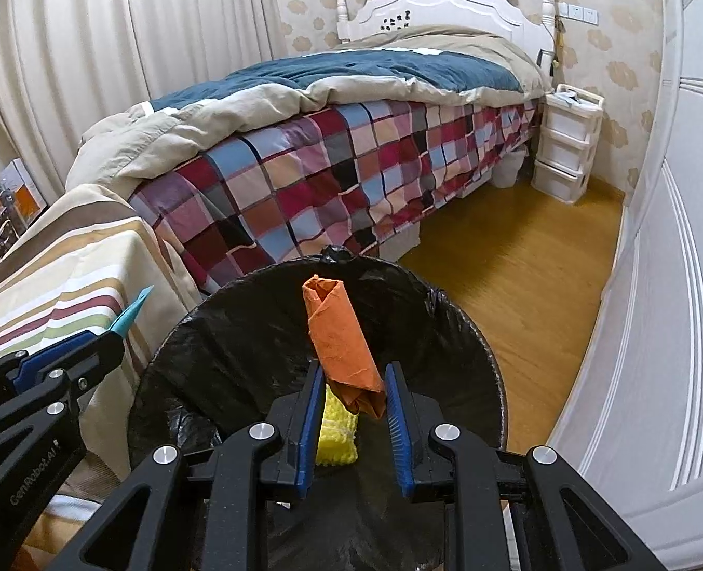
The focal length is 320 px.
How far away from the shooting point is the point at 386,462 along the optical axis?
0.240 metres

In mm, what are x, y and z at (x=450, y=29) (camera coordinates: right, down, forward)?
(523, -1380, 1248)

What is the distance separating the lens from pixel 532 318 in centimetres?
88.3

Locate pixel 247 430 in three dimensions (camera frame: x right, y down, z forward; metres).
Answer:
(-0.028, 0.039, 0.077)

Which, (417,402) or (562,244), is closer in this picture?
(417,402)

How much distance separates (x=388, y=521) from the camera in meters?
0.183

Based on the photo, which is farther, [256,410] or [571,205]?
[571,205]

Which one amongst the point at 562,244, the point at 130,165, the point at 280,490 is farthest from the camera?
the point at 562,244

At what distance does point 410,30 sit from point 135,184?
1838 millimetres

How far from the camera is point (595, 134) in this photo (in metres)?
1.106

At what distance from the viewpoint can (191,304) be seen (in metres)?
0.342

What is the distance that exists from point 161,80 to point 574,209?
7.950 feet

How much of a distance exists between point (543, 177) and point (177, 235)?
160.6 cm

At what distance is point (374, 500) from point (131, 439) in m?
0.191

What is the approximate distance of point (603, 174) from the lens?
1.321 meters

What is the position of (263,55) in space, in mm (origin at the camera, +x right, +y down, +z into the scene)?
(-640, -1661, 1816)

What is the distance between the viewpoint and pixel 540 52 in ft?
3.732

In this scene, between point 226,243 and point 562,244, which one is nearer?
point 226,243

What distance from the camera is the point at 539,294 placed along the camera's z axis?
94.7cm

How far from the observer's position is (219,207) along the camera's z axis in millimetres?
452

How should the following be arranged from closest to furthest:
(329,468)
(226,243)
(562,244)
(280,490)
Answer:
(280,490) < (329,468) < (226,243) < (562,244)

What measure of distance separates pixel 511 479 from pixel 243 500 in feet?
0.202

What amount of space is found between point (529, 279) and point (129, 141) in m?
1.167
